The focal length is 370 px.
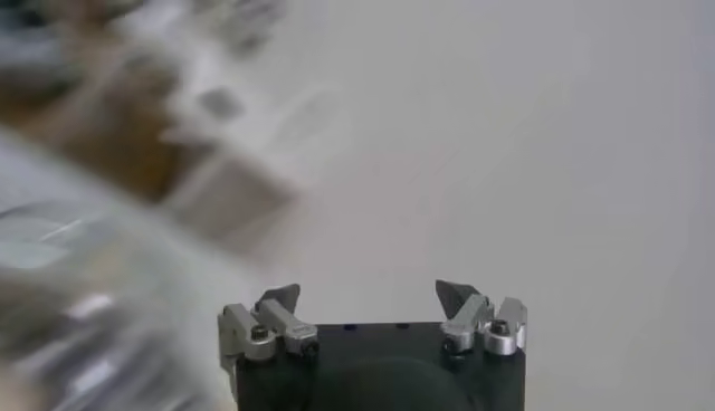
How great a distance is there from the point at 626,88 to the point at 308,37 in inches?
25.44

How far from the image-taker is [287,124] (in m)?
0.865

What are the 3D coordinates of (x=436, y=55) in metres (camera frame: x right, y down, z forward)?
(0.138, -0.285, 0.666)

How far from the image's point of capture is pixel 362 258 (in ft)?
2.061

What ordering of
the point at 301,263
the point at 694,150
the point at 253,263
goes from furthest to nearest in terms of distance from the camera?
the point at 253,263 → the point at 301,263 → the point at 694,150

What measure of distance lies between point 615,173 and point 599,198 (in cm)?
3.4

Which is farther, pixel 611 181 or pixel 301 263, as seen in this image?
pixel 301 263

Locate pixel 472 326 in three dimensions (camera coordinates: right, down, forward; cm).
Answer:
(4.9, 5.0, 15.9)

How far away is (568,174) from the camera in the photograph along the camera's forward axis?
17.99 inches

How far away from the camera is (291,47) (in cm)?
84.5

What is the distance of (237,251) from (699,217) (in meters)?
0.820

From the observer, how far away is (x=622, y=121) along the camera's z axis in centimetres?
43.8

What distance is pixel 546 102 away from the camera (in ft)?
1.602

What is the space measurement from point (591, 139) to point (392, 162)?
0.307 meters

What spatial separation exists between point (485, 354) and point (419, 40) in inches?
26.75

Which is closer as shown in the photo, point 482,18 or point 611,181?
point 611,181

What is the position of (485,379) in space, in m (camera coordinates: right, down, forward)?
(0.047, 0.062, 0.137)

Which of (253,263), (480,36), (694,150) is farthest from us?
(253,263)

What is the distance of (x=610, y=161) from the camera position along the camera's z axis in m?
0.438

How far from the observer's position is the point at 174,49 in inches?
30.05

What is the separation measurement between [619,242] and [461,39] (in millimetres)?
412

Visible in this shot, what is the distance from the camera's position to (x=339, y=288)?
2.113ft
